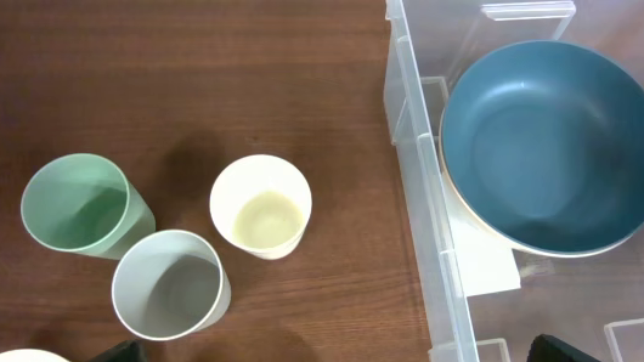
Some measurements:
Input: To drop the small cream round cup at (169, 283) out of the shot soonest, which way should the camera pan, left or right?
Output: Right
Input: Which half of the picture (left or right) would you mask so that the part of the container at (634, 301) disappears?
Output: Right
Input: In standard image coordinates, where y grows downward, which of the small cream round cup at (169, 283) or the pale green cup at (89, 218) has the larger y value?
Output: The small cream round cup
